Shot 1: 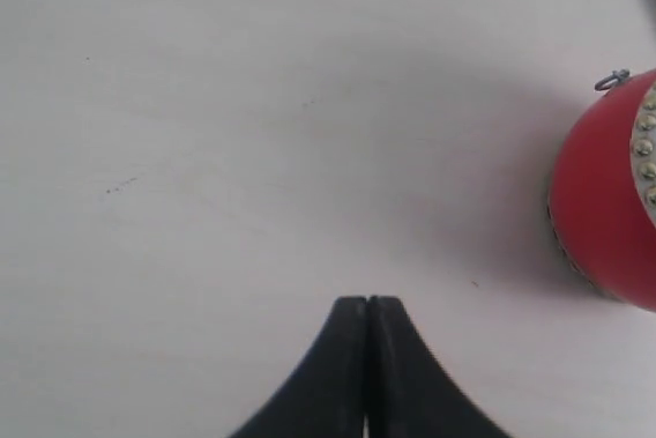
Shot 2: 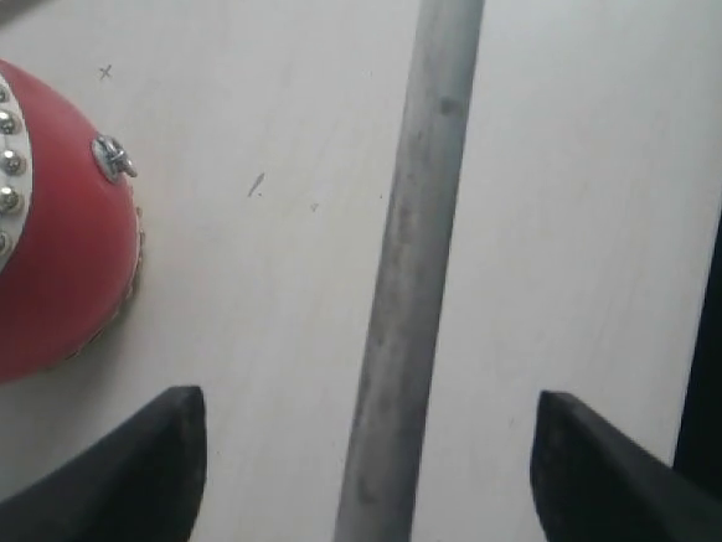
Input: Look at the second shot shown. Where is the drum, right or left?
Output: Left
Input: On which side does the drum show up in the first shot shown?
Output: Right
